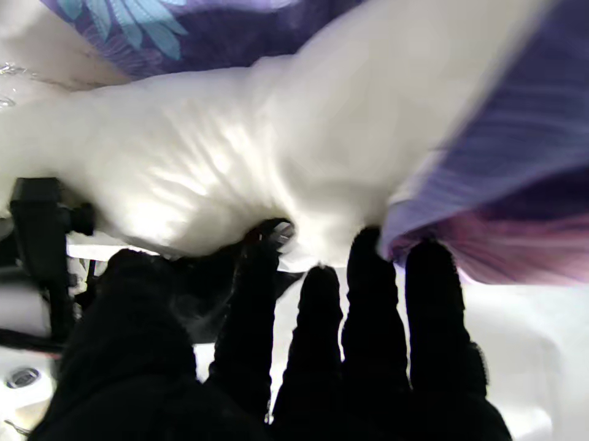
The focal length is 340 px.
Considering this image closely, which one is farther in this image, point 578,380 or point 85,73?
point 578,380

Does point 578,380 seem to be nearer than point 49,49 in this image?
No

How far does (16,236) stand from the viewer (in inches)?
6.11

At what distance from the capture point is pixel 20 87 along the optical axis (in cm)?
22.9

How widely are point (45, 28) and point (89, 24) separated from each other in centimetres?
2.5

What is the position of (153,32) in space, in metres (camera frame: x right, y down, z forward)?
(-0.077, -0.102, 0.187)

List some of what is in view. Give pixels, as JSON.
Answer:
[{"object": "soft white pillow", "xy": [236, 152]}, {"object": "pillowcase", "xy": [537, 159]}]

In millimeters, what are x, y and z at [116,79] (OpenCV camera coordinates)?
(-114, -90, 221)

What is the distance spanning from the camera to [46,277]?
165mm

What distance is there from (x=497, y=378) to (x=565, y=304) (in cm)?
17.7

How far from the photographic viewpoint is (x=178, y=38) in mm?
191

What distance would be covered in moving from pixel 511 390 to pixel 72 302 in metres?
0.684

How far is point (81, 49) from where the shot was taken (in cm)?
19.9

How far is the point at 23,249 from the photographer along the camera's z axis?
157 millimetres

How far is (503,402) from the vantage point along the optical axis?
56.4 cm

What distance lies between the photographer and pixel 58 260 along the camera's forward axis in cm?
16.4

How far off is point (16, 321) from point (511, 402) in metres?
0.704
